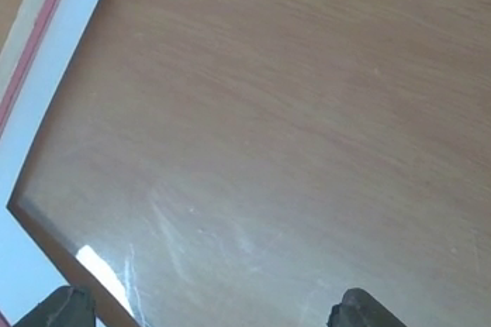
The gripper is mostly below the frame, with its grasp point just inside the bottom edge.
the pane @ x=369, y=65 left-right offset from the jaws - right by 2 inches
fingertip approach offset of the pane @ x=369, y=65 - 5 inches
